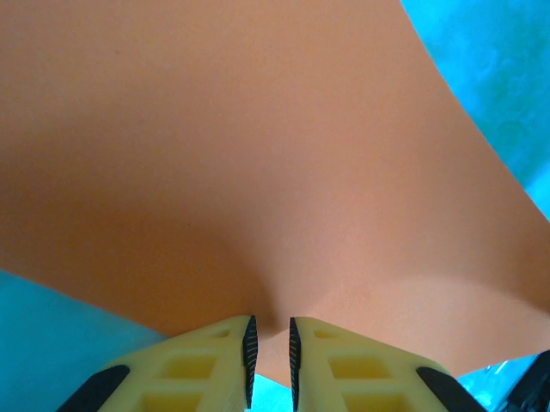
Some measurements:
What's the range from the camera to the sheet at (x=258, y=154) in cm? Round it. Looks like 8 centimetres.
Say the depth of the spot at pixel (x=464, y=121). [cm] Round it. 12 centimetres.
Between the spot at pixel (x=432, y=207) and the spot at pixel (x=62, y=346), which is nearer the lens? The spot at pixel (x=62, y=346) is closest.
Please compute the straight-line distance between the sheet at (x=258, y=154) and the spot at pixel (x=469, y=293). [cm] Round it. Looks like 14 centimetres.
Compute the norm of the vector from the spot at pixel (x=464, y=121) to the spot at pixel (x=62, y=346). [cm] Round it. Best guess: 14 centimetres.
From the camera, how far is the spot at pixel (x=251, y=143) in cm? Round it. It's 8 centimetres away.
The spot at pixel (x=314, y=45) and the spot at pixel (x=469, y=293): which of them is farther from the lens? That would be the spot at pixel (x=469, y=293).
